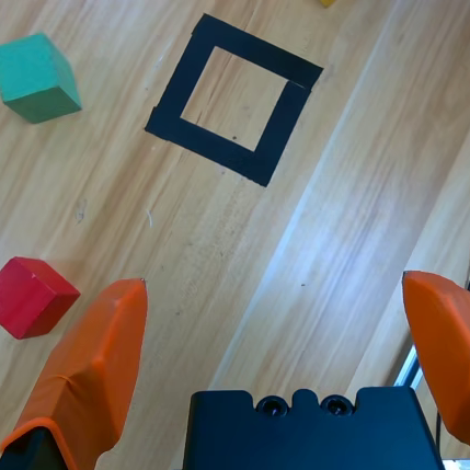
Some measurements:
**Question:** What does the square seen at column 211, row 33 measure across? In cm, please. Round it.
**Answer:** ~10 cm.

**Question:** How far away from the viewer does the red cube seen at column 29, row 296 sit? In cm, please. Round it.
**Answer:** ~28 cm.

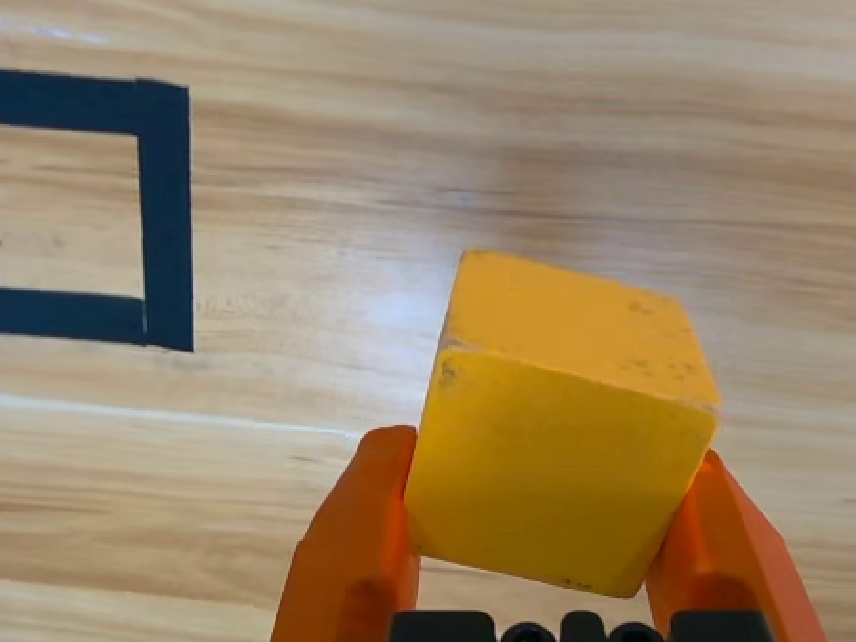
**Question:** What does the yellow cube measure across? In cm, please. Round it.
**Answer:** ~4 cm.

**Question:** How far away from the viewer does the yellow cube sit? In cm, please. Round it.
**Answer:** ~11 cm.

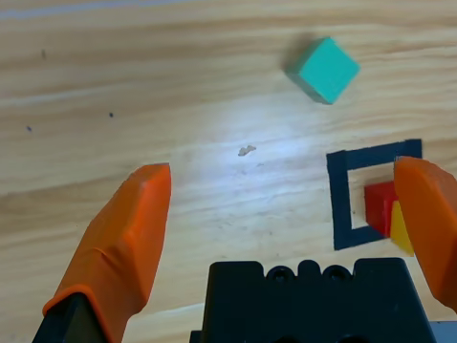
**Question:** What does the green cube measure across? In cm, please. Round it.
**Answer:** ~4 cm.

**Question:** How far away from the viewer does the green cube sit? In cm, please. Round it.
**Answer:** ~31 cm.

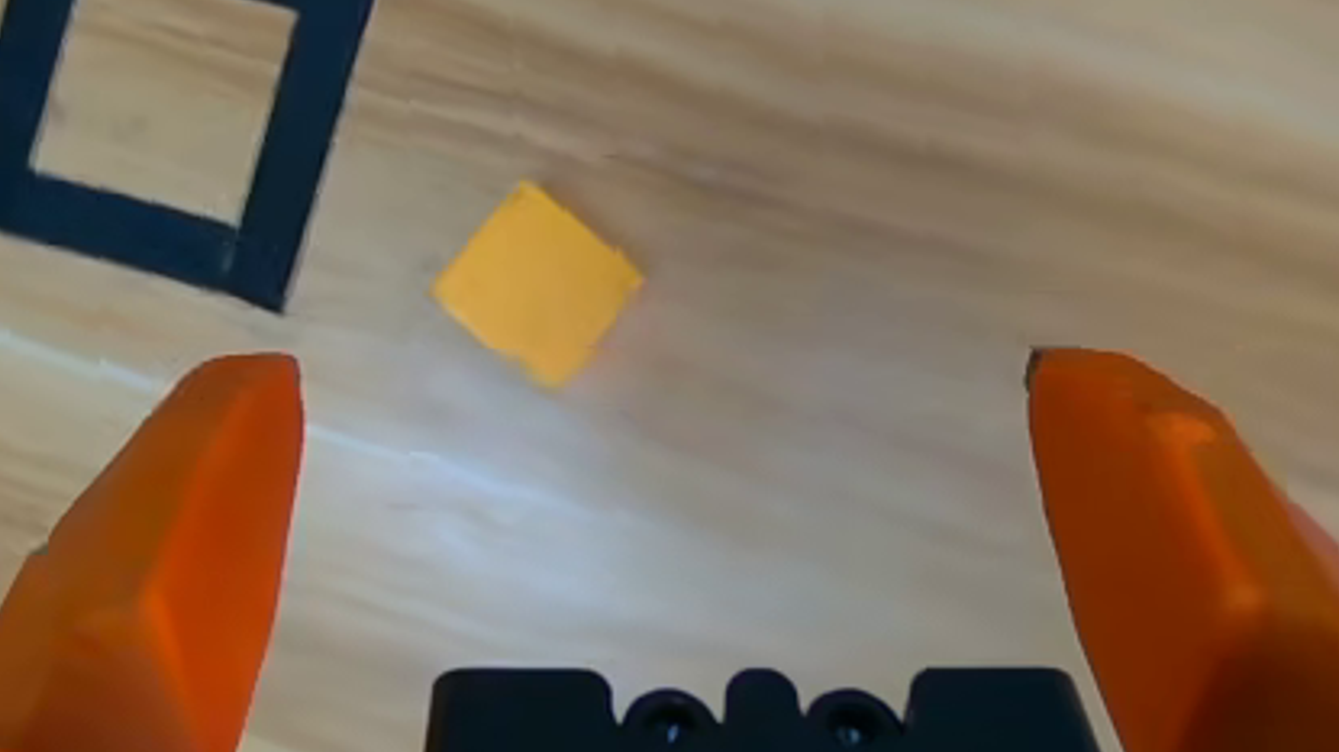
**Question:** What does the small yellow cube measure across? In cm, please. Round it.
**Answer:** ~4 cm.

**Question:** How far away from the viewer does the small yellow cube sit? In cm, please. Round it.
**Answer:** ~33 cm.

